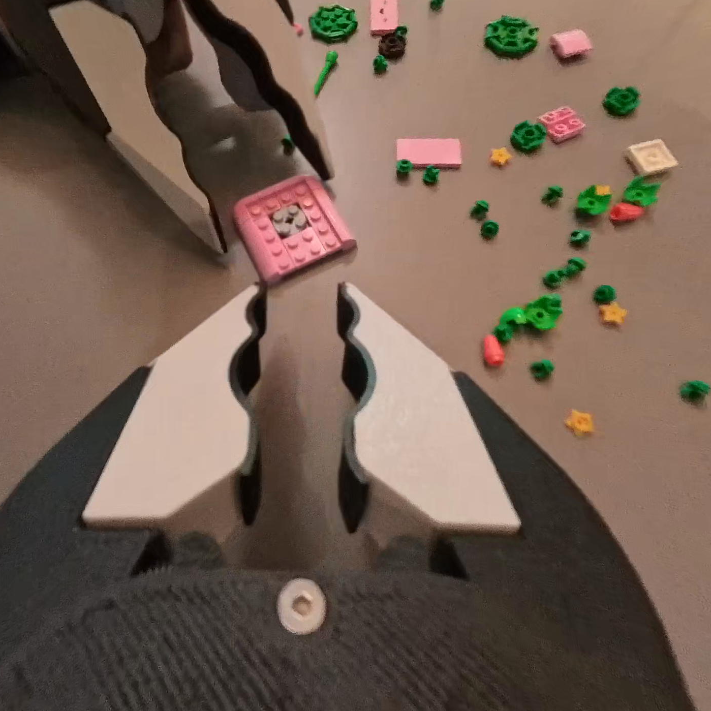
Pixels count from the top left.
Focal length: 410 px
[request] Distance of the surface at column 449, row 315 from camera < 300mm?
a. No
b. Yes
[reply] b
[request] Measure the straight-line distance from the surface at column 339, row 111 to the surface at column 658, row 56.
a. 94mm
b. 178mm
[reply] b
[request] hey which is further back, the surface at column 710, row 64 or the surface at column 372, row 446
a. the surface at column 710, row 64
b. the surface at column 372, row 446
[reply] a
[request] Work out how far the surface at column 658, row 56 is from the camera's viewpoint.
a. 237mm
b. 375mm
c. 594mm
d. 941mm
[reply] a
[request] From the camera's point of view, is the surface at column 339, row 111 more than 90mm away?
a. Yes
b. No
[reply] a
[request] What's the range from the camera to the surface at column 581, row 345?
a. 120mm
b. 190mm
[reply] b
